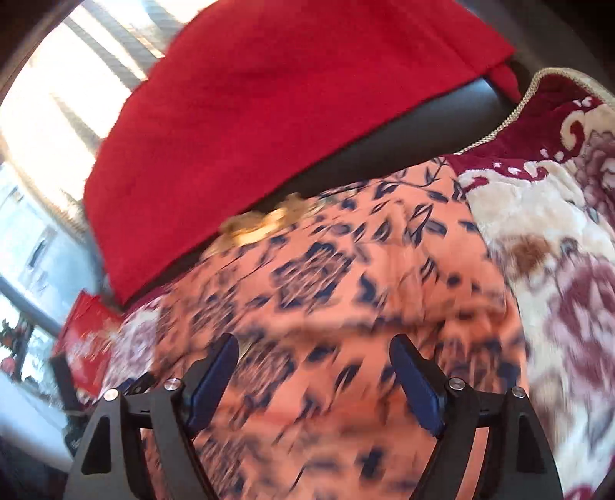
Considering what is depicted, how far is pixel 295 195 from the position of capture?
398 millimetres

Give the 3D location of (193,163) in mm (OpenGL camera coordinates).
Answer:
(-252, 227, -435)

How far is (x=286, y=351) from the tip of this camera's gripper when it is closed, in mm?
87

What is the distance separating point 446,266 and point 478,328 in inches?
2.31

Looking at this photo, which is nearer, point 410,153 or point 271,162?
point 410,153

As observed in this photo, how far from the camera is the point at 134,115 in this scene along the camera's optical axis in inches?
16.56

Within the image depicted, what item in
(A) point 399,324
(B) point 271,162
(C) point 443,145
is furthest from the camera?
(B) point 271,162

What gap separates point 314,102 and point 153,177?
43.2 centimetres

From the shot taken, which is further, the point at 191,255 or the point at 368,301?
the point at 191,255

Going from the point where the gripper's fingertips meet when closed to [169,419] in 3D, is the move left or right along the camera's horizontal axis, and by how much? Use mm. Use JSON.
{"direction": "left", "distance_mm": 44}

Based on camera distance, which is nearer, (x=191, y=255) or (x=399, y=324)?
(x=399, y=324)

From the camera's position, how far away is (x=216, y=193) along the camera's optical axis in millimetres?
447

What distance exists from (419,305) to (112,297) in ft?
3.558

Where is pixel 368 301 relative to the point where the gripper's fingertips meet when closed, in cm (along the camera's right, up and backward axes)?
(4.8, 0.9, -6.5)

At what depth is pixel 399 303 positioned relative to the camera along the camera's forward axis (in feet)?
0.599

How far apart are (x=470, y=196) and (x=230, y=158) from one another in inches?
16.29

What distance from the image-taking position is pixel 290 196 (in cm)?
40.4

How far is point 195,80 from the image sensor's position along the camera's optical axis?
348 mm

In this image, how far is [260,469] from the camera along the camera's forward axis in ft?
0.486

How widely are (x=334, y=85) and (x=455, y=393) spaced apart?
42.8cm

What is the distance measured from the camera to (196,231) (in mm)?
499

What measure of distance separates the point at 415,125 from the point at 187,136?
45.4 centimetres

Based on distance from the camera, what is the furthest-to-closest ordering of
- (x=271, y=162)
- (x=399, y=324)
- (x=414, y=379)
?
(x=271, y=162) → (x=399, y=324) → (x=414, y=379)

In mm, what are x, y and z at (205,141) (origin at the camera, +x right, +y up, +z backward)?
(-217, 264, -407)

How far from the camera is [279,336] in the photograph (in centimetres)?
21.6

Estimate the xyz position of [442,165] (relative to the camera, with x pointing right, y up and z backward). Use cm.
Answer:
(16.5, 12.8, -24.3)

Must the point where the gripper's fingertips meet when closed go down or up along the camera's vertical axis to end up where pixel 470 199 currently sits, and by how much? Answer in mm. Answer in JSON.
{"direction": "up", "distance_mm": 123}
